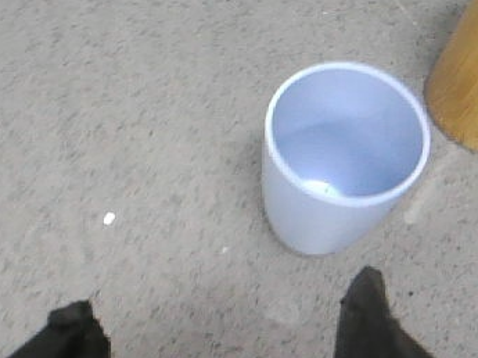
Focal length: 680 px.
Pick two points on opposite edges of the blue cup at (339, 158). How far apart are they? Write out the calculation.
Physical span ≈ 7.5 cm
Edge pixels: (263, 158), (427, 158)
Span in the image = 427 - 263 = 164 px
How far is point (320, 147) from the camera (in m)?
0.394
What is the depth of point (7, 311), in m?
0.384
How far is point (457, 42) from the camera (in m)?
0.405
